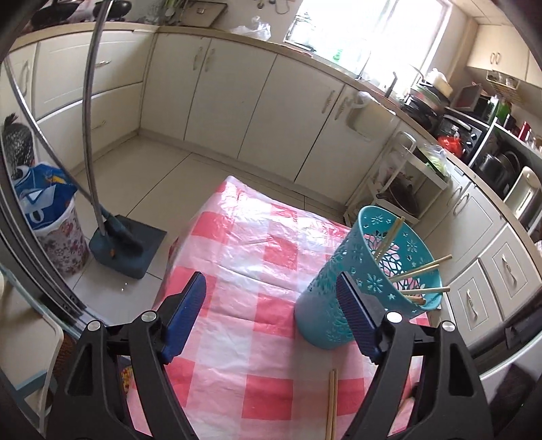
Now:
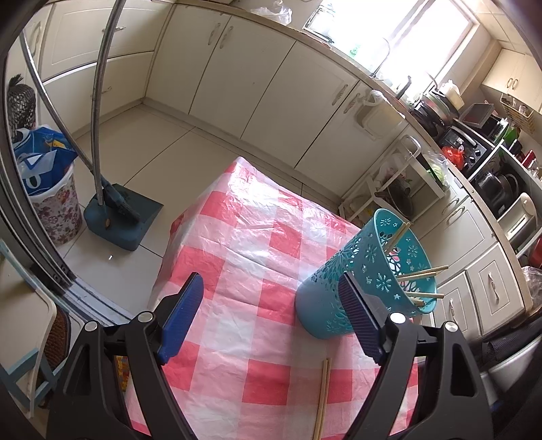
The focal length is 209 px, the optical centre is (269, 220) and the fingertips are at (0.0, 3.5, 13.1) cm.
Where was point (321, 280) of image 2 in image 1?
[315, 289]
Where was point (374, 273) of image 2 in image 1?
[363, 274]
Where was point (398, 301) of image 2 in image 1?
[393, 301]
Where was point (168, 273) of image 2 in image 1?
[163, 294]
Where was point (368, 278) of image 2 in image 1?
[358, 280]
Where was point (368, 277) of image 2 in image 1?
[358, 279]
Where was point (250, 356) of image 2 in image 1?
[248, 372]
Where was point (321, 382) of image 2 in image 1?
[328, 394]
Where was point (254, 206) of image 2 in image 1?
[246, 223]
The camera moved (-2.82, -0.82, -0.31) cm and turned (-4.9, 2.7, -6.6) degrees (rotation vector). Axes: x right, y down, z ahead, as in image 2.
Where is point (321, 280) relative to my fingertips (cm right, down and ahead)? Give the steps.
In image 1: (315, 289)
Lens distortion: small
Without the rotation = (315, 289) rotated by (4.9, -2.7, 6.6) degrees = (297, 273)
Parallax in x = 297 - 321 = -24 px
Pixels from centre = 297 - 269 = 28 px
Depth = (focal length * move right - pixels from centre * move ahead) / parallax = (209 * (-2.82) - 28 * (-0.31)) / (-24) = (-589.38 - (-8.68)) / (-24) = -580.7 / (-24) = 24.2 cm
Right of the camera ~ 6.3 cm
Down from the camera ~ 7.4 cm
From the fingertips = (right, down, depth) - fingertips = (6.3, 7.4, 24.2) - (0.0, 3.5, 13.1) = (6.3, 3.9, 11.1) cm
Between the fingers? no
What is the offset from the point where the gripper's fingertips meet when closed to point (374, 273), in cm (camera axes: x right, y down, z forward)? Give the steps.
In image 1: (363, 274)
Lens distortion: too large to triangulate
Estimated depth ~ 16.2 cm
Right of the camera ~ 9.2 cm
Down from the camera ~ 4.7 cm
From the fingertips = (right, down, depth) - fingertips = (9.2, 4.7, 16.2) - (0.0, 3.5, 13.1) = (9.2, 1.2, 3.1) cm
Between the fingers? no
